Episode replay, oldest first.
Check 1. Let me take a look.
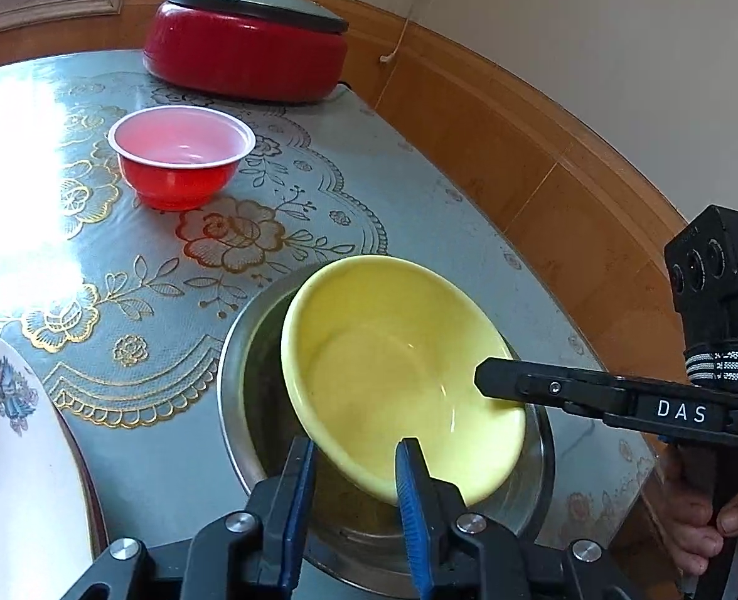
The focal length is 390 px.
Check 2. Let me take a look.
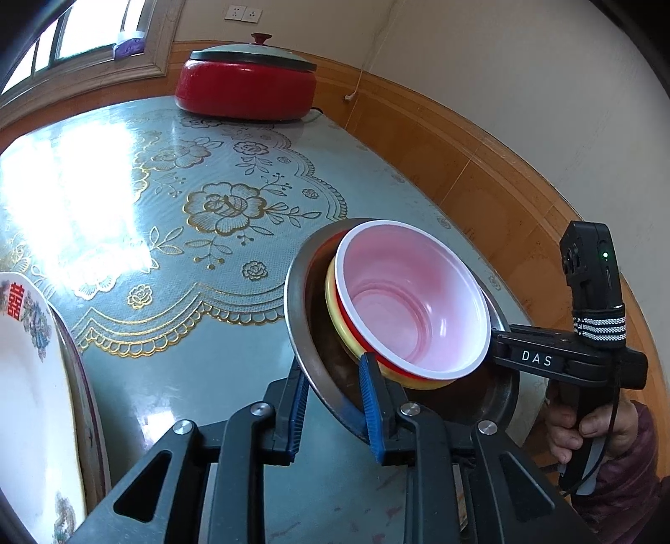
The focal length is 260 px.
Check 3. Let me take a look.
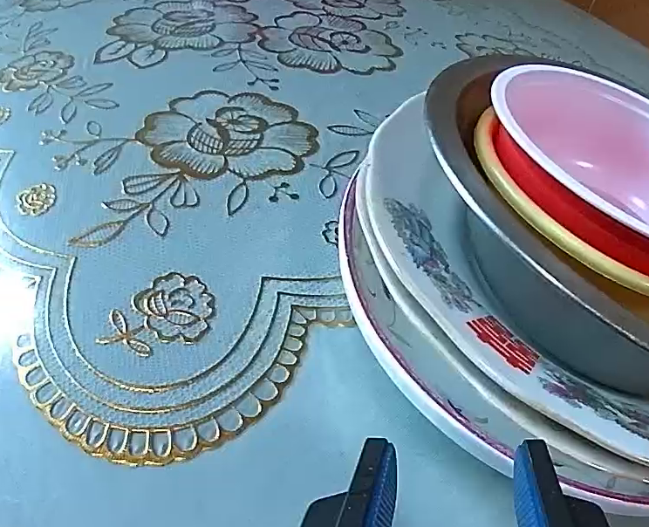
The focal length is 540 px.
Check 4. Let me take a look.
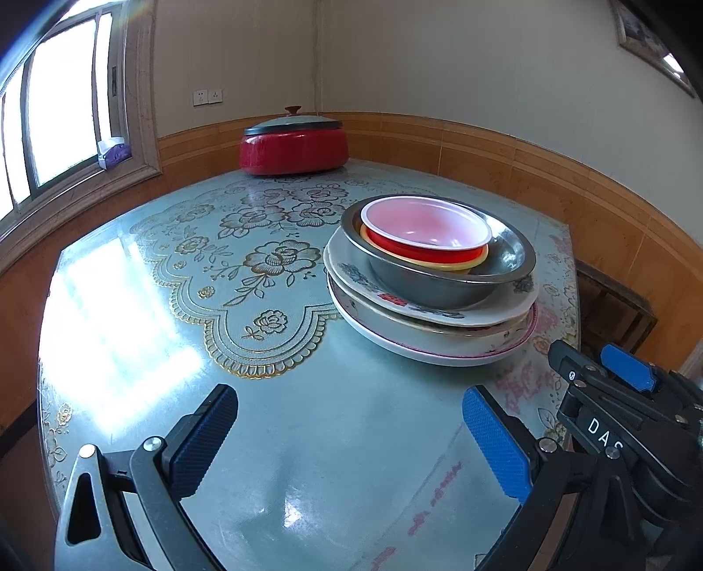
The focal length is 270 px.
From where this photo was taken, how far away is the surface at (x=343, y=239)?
Approximately 244 mm.

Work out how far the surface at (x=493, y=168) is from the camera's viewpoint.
Approximately 1106 mm.

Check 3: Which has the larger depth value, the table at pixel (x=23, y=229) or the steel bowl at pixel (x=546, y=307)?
The table.

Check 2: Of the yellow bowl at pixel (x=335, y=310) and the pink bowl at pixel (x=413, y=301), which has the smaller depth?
The yellow bowl.

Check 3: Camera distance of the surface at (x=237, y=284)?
Approximately 203 mm.

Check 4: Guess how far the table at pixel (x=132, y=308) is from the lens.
Approximately 242 mm.

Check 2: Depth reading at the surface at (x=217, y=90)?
Approximately 335 mm.

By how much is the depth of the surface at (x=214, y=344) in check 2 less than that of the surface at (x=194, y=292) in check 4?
114 mm.

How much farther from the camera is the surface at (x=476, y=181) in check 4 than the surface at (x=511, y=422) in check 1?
1036 mm.

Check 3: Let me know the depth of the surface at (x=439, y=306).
Approximately 134 mm.

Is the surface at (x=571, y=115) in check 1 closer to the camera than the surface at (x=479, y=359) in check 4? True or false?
False.

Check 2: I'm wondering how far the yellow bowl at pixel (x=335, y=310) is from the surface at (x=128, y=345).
Approximately 138 mm.

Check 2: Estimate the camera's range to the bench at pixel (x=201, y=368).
Approximately 140 mm.

